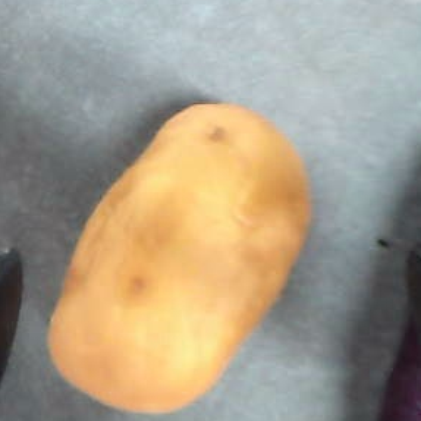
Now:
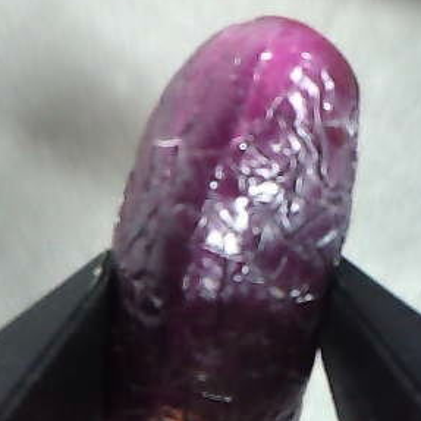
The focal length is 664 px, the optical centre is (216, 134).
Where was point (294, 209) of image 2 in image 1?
moved
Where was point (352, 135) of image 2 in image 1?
moved
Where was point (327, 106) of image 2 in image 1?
moved
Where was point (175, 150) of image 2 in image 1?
moved
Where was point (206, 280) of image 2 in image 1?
moved
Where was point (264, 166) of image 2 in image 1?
moved
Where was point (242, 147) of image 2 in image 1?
moved
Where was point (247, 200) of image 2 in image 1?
moved
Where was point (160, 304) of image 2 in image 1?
moved
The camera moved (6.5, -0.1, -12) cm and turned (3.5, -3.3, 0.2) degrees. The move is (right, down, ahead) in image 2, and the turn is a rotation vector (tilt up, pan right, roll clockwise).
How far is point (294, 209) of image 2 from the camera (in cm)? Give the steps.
Match in image 1: it moved, so can't triangulate
Depth ≈ 10.1 cm
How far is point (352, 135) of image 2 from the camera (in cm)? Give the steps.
Match in image 1: it moved, so can't triangulate
Depth ≈ 10.9 cm
